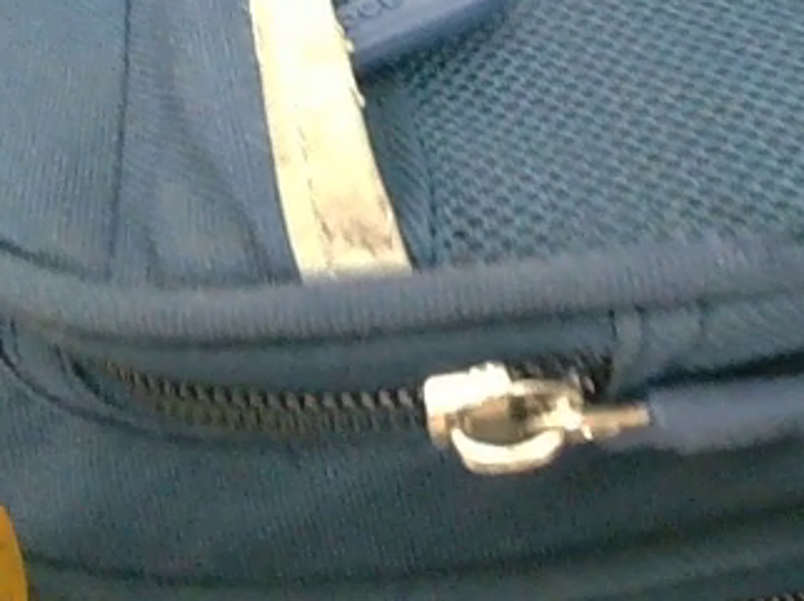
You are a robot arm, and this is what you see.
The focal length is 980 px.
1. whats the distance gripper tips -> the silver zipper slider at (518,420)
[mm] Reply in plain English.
The gap from the gripper tips to the silver zipper slider at (518,420) is around 13 millimetres.
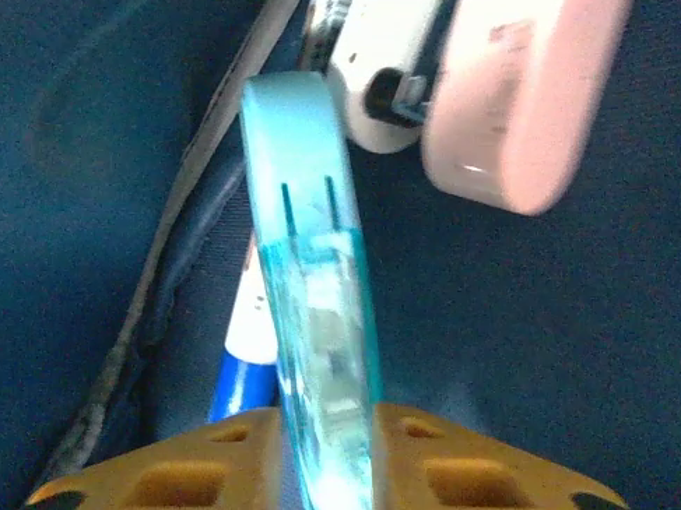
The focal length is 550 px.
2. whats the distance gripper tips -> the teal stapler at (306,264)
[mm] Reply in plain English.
The gap from the gripper tips to the teal stapler at (306,264) is around 31 millimetres.
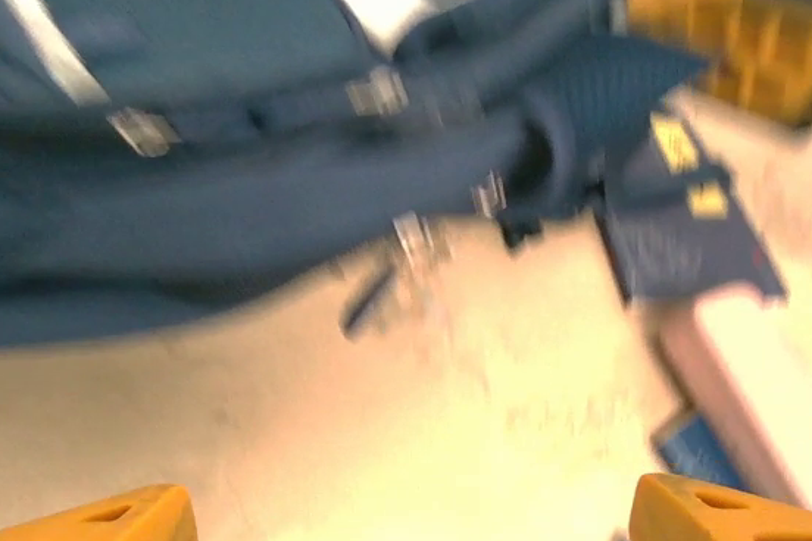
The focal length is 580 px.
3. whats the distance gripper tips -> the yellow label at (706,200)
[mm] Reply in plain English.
The gap from the gripper tips to the yellow label at (706,200) is around 431 millimetres.
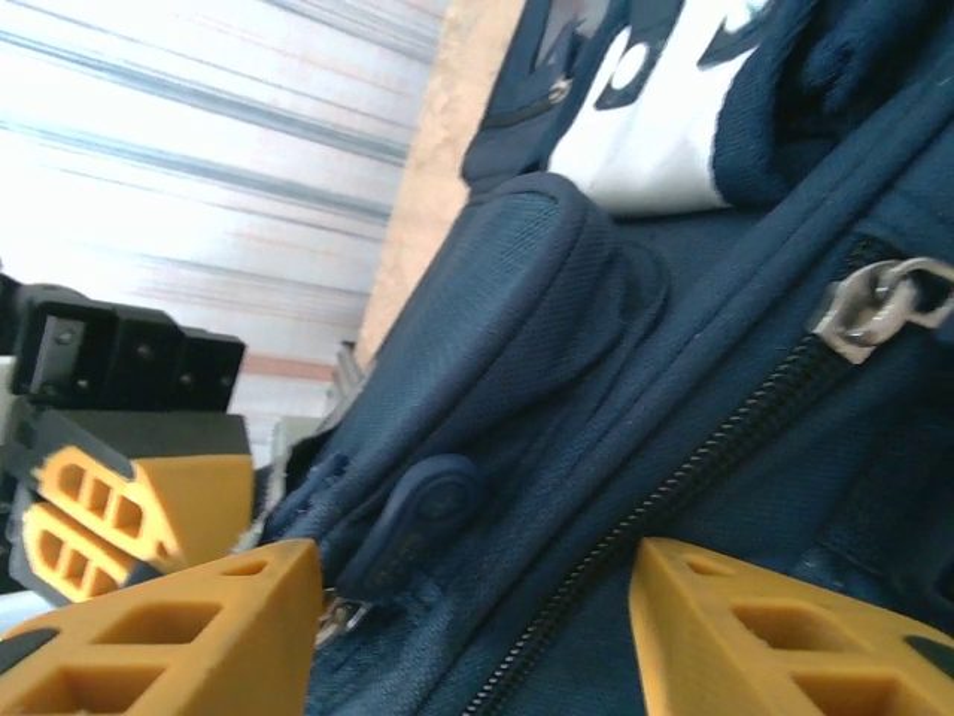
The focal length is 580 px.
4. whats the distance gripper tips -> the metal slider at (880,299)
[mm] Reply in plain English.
The gap from the gripper tips to the metal slider at (880,299) is around 70 millimetres.
